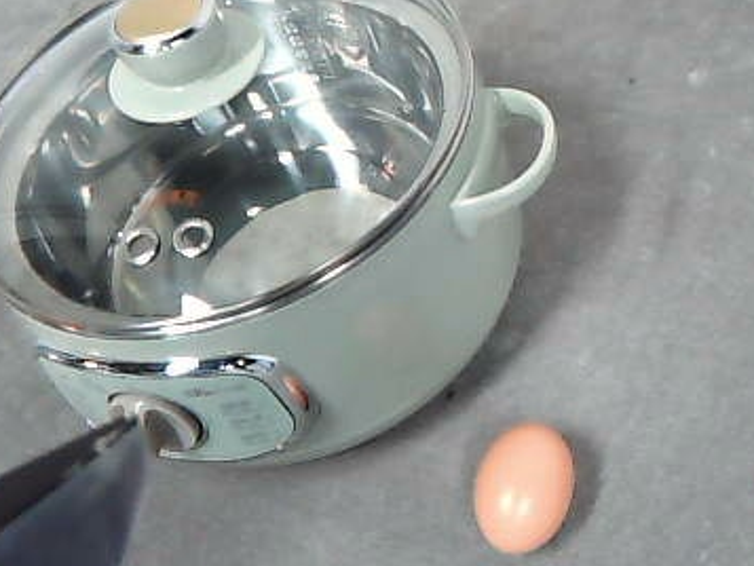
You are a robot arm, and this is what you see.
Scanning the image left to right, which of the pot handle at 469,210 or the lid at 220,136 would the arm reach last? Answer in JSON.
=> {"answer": "the pot handle"}
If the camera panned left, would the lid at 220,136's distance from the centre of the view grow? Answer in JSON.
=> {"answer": "no"}
